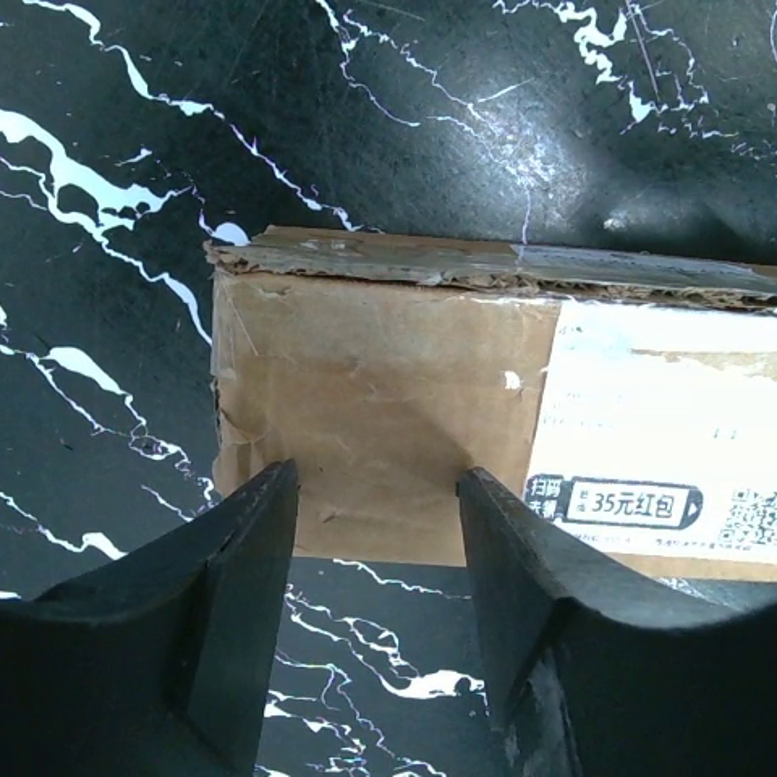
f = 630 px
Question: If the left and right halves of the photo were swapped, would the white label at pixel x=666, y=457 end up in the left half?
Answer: yes

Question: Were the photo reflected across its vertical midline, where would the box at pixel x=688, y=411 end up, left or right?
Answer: left

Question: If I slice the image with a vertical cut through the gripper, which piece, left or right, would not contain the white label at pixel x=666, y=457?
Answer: left

